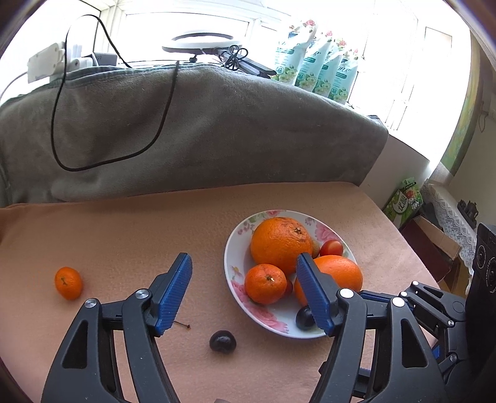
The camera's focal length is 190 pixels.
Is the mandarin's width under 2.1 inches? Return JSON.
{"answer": true}
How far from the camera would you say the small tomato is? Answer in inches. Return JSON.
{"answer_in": 8.9}
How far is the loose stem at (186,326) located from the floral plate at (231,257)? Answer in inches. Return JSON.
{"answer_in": 3.5}
